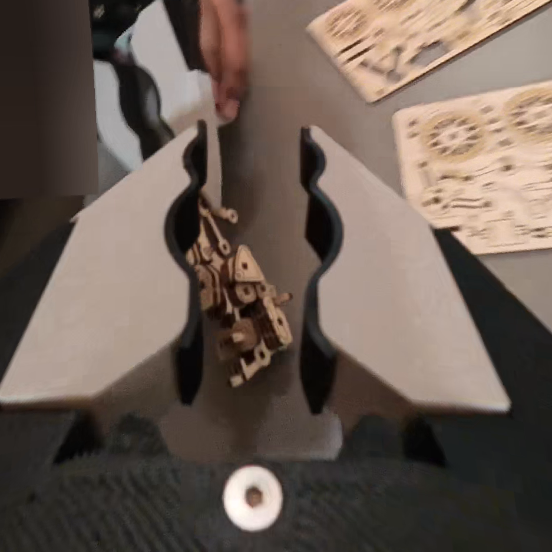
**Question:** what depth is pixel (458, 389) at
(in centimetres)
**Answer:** 7.1

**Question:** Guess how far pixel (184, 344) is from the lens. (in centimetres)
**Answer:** 7.4

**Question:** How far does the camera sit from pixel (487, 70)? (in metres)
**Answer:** 0.250

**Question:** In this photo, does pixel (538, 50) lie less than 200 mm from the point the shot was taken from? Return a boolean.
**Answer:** False

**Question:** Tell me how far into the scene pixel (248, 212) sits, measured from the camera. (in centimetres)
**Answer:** 26.9

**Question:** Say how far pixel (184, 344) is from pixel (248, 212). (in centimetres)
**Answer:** 20.1

